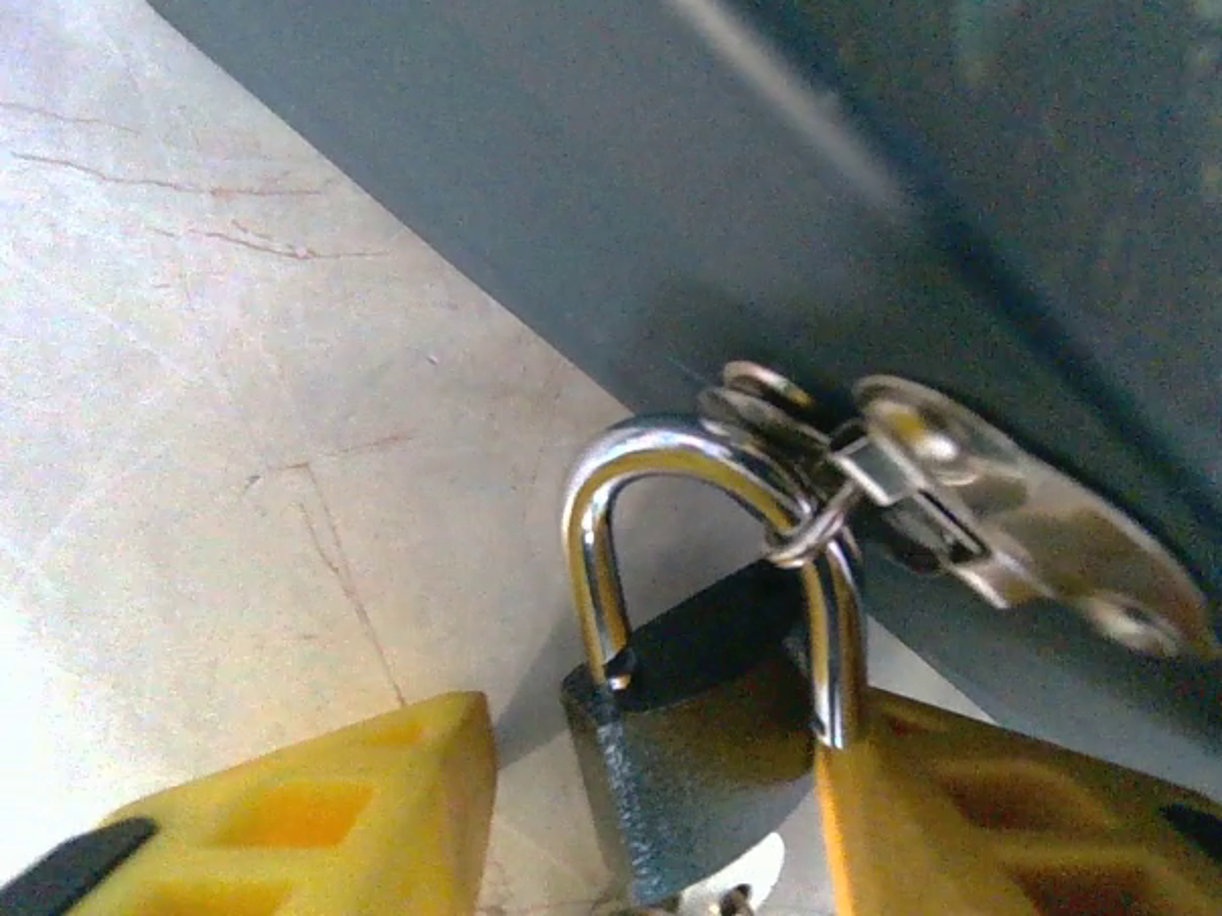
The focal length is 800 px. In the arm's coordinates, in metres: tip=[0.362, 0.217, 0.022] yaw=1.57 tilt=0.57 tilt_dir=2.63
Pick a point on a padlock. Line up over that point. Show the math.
Padlock: pixel (696, 718)
Spot straight below the gripper: (651, 732)
Error right in the picture ≈ -0.001 m
Error up in the picture ≈ 0.007 m
Picture right, in the arm's axes = (cos(yaw), sin(yaw)) = (cos(1.57), sin(1.57)) = (0.001, 1.000)
Picture up, in the arm's axes = (-sin(yaw), cos(yaw)) = (-1.000, 0.001)
Move = error right · picture right + error up · picture up = -0.001 · (0.001, 1.000) + 0.007 · (-1.000, 0.001) = (-0.007, -0.001) m
Goal = tip + move = (0.362, 0.217) + (-0.007, -0.001) = (0.355, 0.216) m
Distance to move = √((-0.007)² + (-0.001)²) = 0.007 m
Lined up before the move (within 0.02 m)? 0.007 < 0.02, so yes
